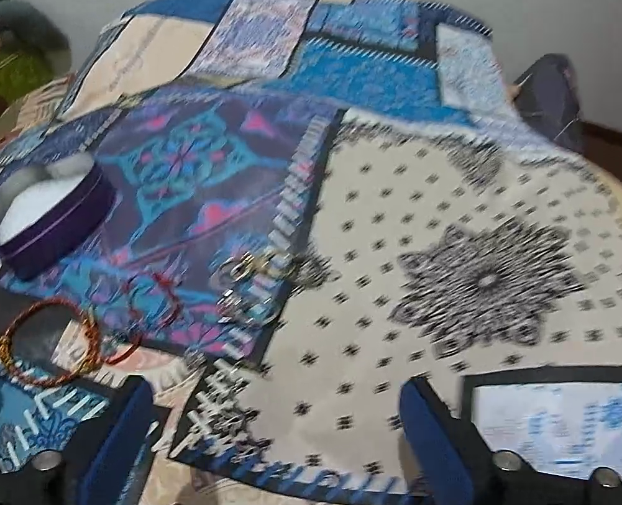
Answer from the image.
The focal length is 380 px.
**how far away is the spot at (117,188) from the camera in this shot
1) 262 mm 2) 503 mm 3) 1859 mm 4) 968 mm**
1

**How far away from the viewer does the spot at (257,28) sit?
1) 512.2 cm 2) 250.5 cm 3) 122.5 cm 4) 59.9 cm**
4

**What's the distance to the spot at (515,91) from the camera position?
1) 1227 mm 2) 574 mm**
1

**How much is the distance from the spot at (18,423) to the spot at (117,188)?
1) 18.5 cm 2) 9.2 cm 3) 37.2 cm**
1

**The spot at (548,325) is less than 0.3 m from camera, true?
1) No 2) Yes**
2

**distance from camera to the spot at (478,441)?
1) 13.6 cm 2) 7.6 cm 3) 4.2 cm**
2

